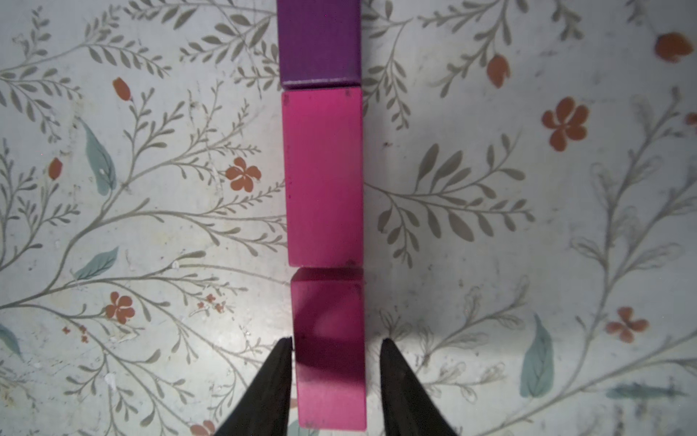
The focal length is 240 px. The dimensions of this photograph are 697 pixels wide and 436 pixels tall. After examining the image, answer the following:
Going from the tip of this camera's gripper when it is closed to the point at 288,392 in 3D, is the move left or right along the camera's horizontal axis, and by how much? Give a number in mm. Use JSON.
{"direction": "left", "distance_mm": 18}

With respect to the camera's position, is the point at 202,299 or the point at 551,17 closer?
the point at 551,17

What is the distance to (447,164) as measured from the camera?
9.7cm

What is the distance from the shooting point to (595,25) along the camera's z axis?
3.40 inches

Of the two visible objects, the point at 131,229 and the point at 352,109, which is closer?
the point at 352,109

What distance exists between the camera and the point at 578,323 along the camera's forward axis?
0.100 meters

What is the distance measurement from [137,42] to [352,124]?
0.101 m

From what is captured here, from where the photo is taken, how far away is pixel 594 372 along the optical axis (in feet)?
0.334

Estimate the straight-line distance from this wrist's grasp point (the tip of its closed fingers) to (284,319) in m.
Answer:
0.032

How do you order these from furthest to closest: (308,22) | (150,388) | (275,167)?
(150,388) > (275,167) > (308,22)

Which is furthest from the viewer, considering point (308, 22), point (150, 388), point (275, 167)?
point (150, 388)

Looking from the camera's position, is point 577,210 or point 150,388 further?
point 150,388

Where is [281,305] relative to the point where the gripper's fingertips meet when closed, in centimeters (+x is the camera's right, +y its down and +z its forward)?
(-2.6, -1.1, 1.8)

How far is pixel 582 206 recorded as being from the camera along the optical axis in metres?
0.094

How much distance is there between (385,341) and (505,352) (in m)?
0.057

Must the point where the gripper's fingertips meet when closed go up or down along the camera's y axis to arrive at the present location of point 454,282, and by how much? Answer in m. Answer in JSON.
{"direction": "up", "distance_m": 0.024}

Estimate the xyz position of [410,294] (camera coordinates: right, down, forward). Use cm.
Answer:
(3.1, 3.2, 10.6)

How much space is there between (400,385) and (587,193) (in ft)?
0.319

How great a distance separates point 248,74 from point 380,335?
119mm

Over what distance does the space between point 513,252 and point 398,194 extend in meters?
0.051

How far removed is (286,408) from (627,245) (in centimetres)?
14.0

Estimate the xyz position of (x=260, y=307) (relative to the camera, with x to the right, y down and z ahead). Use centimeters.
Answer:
(-3.6, 4.1, 11.4)

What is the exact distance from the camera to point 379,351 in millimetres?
111

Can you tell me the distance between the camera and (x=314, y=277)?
0.092m

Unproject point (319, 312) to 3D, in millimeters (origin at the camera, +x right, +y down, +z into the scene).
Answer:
(-7, 34, 91)

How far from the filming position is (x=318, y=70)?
0.085m

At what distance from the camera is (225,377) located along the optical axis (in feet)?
0.396
